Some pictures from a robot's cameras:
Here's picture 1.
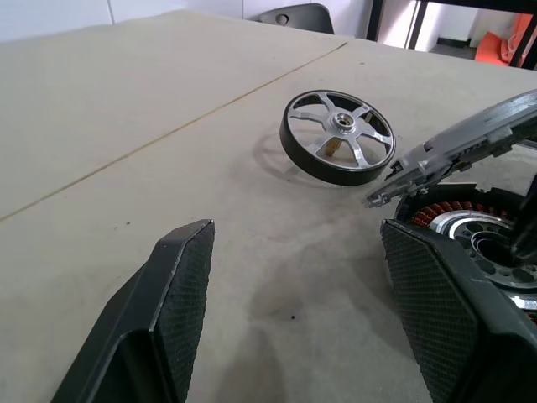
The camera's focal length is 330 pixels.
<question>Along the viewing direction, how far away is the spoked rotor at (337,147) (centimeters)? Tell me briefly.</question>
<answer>The camera is separated from the spoked rotor at (337,147) by 22.6 cm.</answer>
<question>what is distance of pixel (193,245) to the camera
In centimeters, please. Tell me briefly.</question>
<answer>From where the picture was taken, pixel (193,245) is about 8.3 cm away.</answer>
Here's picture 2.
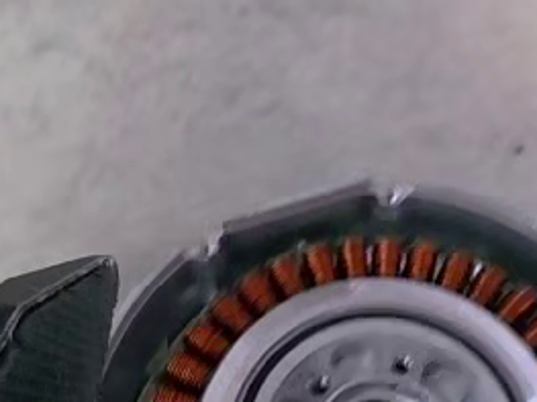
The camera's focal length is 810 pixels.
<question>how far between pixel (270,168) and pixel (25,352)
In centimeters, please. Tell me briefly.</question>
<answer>Straight-line distance, pixel (270,168) to pixel (25,352): 11.0 cm.</answer>
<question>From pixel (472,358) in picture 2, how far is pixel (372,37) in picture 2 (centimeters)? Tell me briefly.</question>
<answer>The straight-line distance between pixel (472,358) in picture 2 and pixel (372,37) in picture 2 is 9.7 cm.</answer>
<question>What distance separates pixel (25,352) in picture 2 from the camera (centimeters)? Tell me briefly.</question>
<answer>The range from the camera to pixel (25,352) in picture 2 is 7.4 cm.</answer>
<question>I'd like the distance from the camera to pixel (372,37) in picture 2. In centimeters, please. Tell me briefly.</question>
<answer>Relative to the camera, pixel (372,37) in picture 2 sits at a depth of 19.9 cm.</answer>
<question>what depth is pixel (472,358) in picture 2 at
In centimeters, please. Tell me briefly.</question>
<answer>The z-distance from the camera to pixel (472,358) in picture 2 is 12.8 cm.</answer>
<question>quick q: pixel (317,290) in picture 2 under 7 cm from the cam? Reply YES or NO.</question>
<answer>NO</answer>
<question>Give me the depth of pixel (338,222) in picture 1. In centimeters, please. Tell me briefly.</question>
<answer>Along the camera's viewing axis, pixel (338,222) in picture 1 is 18.2 cm out.</answer>
